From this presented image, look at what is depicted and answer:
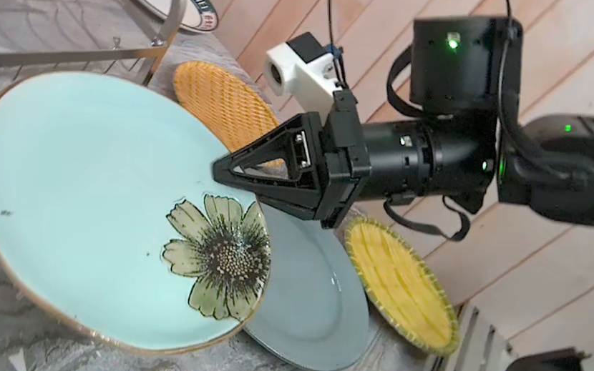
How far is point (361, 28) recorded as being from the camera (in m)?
0.772

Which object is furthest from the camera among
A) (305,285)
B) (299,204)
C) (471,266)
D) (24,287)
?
(471,266)

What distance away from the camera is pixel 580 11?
0.666 m

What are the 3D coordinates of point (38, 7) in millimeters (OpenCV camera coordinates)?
(-298, -191, 496)

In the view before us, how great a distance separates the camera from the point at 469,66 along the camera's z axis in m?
0.344

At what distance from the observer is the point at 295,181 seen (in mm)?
353

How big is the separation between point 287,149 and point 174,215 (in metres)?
0.103

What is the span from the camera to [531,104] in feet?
2.331

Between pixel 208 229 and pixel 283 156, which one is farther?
pixel 283 156

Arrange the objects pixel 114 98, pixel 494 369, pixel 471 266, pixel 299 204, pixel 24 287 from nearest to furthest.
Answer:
pixel 24 287 → pixel 114 98 → pixel 299 204 → pixel 494 369 → pixel 471 266

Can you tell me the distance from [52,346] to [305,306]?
0.848ft

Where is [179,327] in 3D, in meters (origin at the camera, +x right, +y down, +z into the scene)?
(-0.066, 0.072, 0.261)

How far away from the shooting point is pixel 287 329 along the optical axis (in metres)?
0.453

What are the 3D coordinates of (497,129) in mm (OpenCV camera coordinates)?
(134, -38, 364)

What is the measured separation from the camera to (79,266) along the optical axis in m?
0.240

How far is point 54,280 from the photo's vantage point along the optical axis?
221 mm

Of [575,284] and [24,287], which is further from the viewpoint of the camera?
[575,284]

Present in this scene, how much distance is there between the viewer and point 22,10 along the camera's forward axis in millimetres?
474

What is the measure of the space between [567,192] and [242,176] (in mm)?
210

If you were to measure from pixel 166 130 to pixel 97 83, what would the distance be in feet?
0.192

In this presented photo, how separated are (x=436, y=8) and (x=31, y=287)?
2.210 ft

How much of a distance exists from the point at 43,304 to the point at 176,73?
414mm
